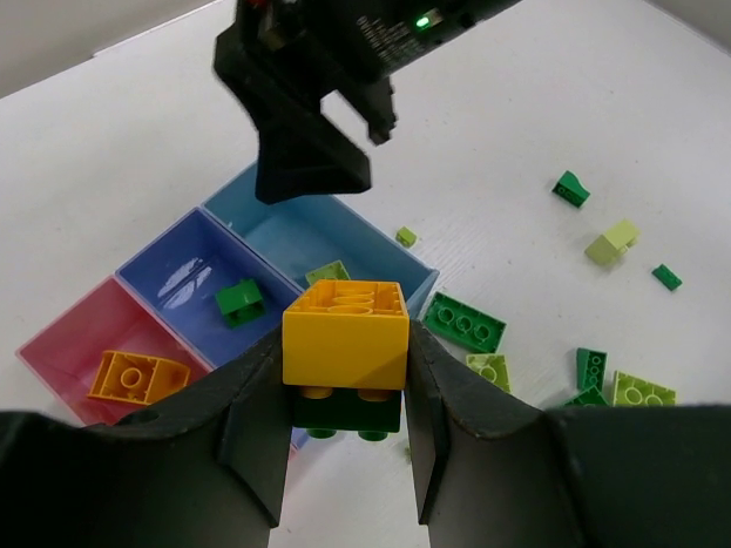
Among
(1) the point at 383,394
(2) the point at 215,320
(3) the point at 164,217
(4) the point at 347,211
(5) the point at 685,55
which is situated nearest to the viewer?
(1) the point at 383,394

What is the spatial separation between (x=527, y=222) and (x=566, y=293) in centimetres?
7.7

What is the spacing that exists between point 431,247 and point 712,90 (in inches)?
16.30

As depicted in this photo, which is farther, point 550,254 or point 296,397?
point 550,254

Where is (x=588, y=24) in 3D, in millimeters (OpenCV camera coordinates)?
(281, -315, 576)

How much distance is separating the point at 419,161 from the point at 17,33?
411 millimetres

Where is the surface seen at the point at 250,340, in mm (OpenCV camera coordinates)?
(-91, 53, 364)

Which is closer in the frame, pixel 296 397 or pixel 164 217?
pixel 296 397

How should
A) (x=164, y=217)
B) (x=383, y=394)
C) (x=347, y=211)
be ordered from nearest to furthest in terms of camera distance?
(x=383, y=394)
(x=347, y=211)
(x=164, y=217)

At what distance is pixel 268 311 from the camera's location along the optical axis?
0.374 m

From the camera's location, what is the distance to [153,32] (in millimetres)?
518

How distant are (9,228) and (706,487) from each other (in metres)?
0.500

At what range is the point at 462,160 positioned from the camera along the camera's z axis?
46.4cm

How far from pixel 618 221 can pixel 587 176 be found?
57 millimetres

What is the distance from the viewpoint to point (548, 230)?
43.4 cm

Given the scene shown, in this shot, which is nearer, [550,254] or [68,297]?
[68,297]

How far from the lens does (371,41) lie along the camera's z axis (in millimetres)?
199

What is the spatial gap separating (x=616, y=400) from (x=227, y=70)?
1.136ft

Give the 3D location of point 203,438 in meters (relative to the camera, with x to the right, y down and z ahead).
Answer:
(-0.022, 0.022, 0.062)

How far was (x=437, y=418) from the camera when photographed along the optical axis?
0.074 m

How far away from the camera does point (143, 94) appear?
0.475 m

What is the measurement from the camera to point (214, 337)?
1.192ft

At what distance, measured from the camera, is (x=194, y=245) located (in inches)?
14.17
